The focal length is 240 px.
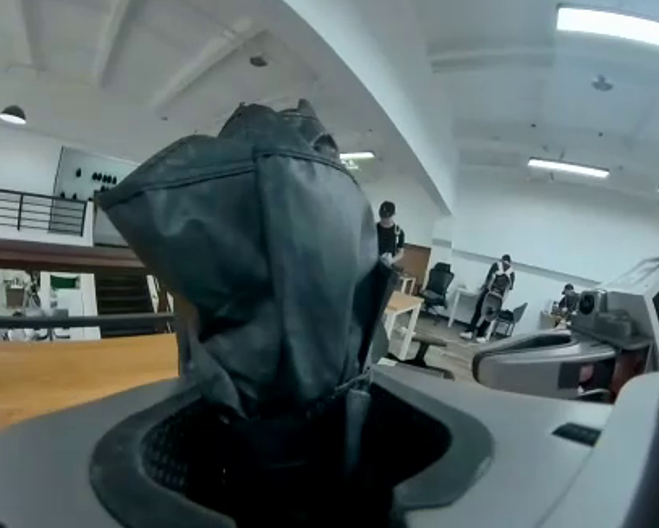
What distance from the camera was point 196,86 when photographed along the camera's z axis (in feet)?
11.80

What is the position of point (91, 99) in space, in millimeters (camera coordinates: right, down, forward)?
(-5192, -3741, 3203)

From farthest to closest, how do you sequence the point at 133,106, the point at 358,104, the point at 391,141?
1. the point at 133,106
2. the point at 391,141
3. the point at 358,104

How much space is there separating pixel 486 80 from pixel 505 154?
209.9 centimetres

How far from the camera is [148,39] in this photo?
7.318 feet

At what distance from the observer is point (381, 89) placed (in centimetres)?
158.6

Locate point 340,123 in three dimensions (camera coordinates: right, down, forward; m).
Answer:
(0.309, -2.902, 4.678)

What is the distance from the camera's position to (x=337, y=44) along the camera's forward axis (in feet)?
3.60

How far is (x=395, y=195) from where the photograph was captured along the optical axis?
19.102 feet

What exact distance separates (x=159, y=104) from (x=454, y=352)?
25.670 feet

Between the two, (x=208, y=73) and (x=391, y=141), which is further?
(x=208, y=73)

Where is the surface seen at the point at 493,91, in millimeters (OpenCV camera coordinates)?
(2389, -2337, 2743)

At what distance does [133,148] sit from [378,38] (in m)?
6.30

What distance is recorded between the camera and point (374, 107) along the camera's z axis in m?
1.66

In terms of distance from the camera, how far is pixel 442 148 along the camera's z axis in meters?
3.40

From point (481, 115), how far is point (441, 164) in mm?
1214

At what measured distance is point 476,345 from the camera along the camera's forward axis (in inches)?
154.96

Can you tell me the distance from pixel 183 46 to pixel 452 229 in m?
6.10

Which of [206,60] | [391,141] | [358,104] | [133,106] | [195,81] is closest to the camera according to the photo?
[358,104]

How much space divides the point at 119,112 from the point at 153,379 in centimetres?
685.1

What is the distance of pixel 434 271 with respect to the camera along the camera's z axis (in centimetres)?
527.8
